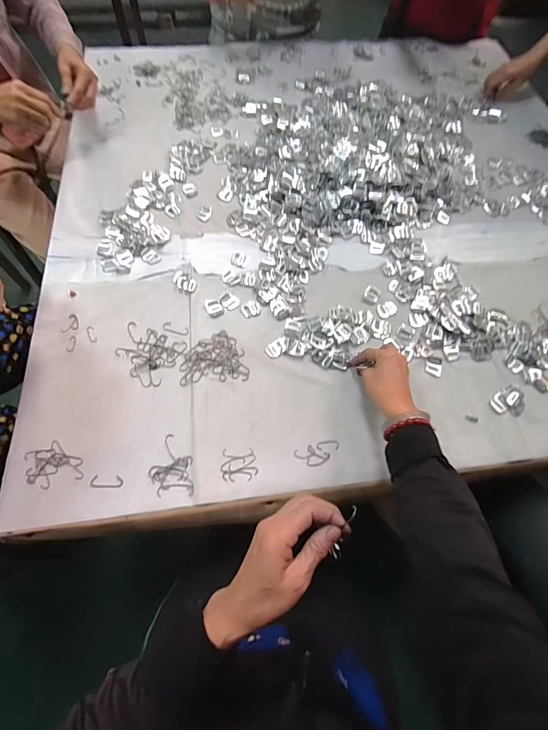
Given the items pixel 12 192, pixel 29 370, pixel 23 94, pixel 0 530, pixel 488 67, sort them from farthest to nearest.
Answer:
pixel 488 67 → pixel 12 192 → pixel 23 94 → pixel 29 370 → pixel 0 530

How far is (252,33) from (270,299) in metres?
1.07

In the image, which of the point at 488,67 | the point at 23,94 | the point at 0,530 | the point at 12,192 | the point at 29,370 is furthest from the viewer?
the point at 488,67

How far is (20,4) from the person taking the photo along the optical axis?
817 millimetres

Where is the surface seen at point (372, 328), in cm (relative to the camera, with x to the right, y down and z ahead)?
(17.0, -6.4, 60.7)

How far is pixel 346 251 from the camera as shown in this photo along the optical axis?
69.0cm

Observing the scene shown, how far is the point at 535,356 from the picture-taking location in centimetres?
59.4

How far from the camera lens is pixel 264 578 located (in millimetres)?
287

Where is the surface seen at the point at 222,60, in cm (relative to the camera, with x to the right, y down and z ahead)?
(-14.6, -86.6, 100.1)

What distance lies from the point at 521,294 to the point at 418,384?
292 millimetres

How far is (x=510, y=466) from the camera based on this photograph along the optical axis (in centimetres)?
52.6

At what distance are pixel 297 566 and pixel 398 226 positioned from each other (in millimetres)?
657

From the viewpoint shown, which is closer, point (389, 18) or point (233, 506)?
point (233, 506)

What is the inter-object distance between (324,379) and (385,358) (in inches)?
4.28

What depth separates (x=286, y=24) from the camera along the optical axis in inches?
43.50

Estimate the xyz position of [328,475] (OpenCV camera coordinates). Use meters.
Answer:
(0.077, 0.157, 0.498)

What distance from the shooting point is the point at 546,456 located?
525mm

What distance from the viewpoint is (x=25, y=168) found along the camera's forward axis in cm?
95.3

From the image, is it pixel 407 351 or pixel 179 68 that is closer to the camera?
pixel 407 351

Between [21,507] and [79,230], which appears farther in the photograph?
[79,230]

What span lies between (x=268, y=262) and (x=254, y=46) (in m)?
0.86

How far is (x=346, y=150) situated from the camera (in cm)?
73.3

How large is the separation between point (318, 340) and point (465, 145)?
692 millimetres
